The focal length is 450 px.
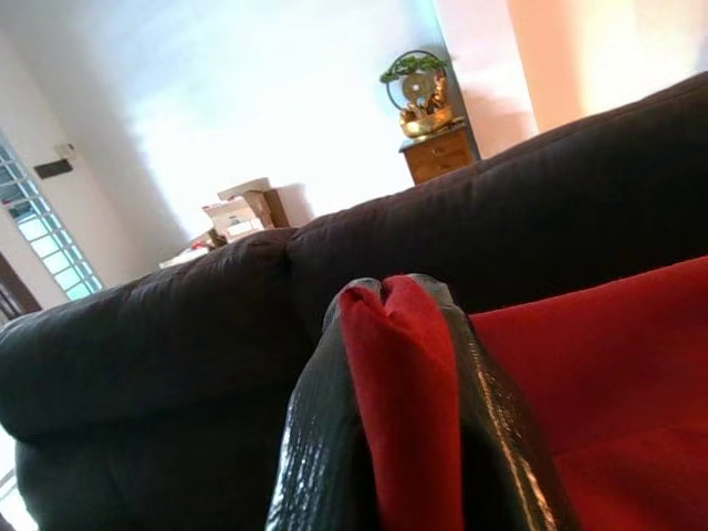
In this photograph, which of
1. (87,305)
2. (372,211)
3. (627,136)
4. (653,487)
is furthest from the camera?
(87,305)

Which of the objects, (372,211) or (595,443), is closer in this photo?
(595,443)

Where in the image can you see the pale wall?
(278, 100)

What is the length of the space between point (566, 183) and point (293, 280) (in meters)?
0.35

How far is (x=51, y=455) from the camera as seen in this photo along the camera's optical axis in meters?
0.80

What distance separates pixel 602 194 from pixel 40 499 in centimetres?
102.0

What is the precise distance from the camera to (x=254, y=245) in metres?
0.65

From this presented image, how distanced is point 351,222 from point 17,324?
70.8 cm

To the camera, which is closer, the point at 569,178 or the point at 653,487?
the point at 653,487

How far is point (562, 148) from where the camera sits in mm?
491

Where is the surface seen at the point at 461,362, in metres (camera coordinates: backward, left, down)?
(-0.063, -0.014, 0.014)

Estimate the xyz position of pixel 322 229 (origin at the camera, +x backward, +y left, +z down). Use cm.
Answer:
(-60.4, 5.0, -4.3)

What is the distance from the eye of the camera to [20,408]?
0.79 metres

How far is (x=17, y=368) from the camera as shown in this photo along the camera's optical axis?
0.78 metres

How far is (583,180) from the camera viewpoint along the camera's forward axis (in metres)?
0.47

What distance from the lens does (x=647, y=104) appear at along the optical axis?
18.76 inches

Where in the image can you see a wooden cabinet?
(441,153)

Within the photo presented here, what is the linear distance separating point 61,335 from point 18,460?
28.8 centimetres

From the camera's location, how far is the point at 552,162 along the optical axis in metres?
0.49
